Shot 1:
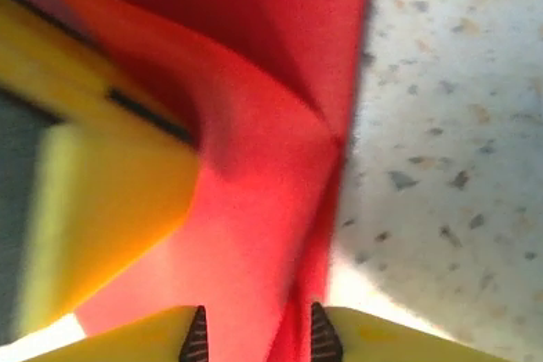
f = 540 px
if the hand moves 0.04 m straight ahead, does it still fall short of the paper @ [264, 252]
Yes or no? no
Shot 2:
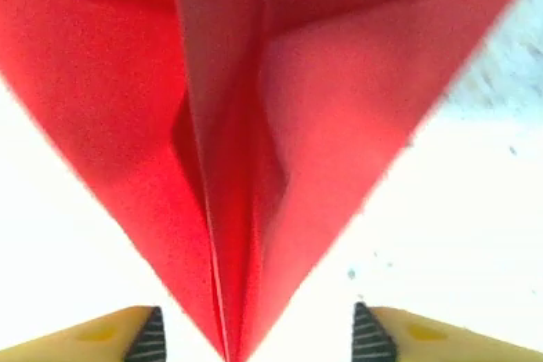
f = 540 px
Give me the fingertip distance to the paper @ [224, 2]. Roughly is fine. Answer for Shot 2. 0.06 m
